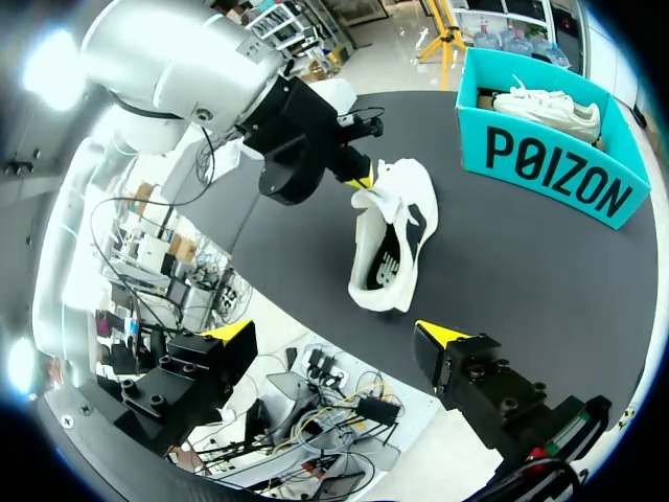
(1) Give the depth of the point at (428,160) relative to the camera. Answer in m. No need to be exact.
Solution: Roughly 0.42 m from the viewpoint.
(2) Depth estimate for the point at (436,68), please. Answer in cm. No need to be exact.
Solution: Depth: 155 cm.
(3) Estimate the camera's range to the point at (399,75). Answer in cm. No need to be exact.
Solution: Roughly 176 cm from the viewpoint.
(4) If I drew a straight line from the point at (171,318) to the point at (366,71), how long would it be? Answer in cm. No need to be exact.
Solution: It comes to 367 cm.
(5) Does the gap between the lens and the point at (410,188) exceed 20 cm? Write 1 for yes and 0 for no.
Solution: 1
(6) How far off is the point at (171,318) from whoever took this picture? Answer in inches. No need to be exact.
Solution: Estimated at 72 in.
